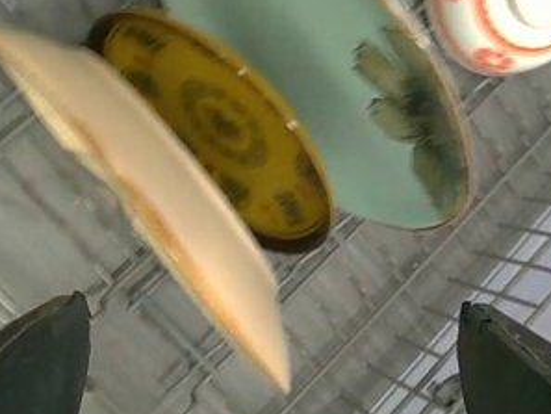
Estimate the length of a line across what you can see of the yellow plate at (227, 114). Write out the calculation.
Real size ≈ 13.6 cm
Edges: (132, 9), (325, 234)
Size in pixels = √((325 - 132)² + (234 - 9)²) = 296 px
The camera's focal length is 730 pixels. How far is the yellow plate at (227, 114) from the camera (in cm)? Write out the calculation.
Distance from the camera = focal length · real size / size in pixels = 730 · 13.6 / 296 = 33.5 cm
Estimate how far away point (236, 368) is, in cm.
46.7
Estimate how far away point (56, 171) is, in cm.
39.6
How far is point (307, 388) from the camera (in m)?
0.486
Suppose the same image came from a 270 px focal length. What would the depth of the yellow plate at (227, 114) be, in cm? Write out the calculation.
Distance from the camera = focal length · real size / size in pixels = 270 · 13.6 / 296 = 12.4 cm
